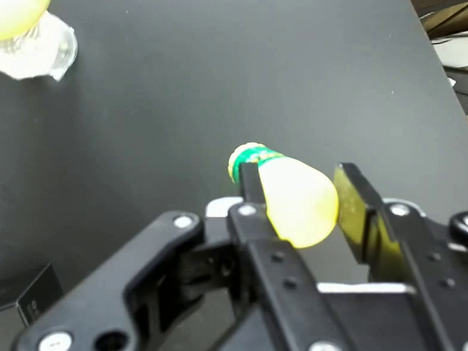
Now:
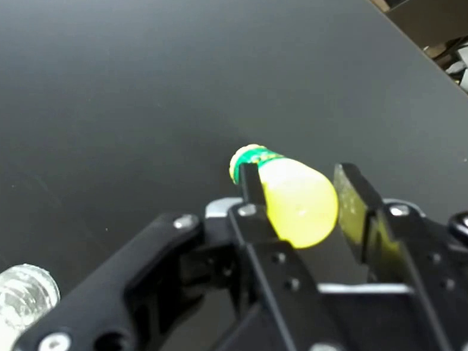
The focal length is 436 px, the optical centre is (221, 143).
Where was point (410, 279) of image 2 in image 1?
on the gripper
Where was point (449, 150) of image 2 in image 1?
[382, 26]
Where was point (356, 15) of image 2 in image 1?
out of view
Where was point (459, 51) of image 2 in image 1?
hidden
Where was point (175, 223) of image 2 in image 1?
on the gripper
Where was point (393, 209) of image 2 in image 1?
on the gripper
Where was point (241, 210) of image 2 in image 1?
on the gripper
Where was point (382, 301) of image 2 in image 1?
on the gripper
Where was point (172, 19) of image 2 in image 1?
out of view
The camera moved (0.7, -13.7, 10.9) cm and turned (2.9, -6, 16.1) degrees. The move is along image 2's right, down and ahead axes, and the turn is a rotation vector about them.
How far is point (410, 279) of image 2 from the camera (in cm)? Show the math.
In image 1: it moves with the camera, so can't triangulate
Estimated depth ~ 9.3 cm
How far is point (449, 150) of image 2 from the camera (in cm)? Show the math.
In image 1: (382, 26)
Lens distortion: small
Without the rotation = (382, 26) rotated by (-2.9, 6, -16.1) degrees = (395, -2)
Shift in y = -2 - 150 = -152 px
Pixels from centre = -2 - 143 = -145 px
Depth = (focal length * move down - pixels from centre * move ahead) / shift = (436 * (-13.7) - (-145) * 10.9) / (-152) = (-5973.2 - (-1580.5)) / (-152) = -4392.7 / (-152) = 28.9 cm
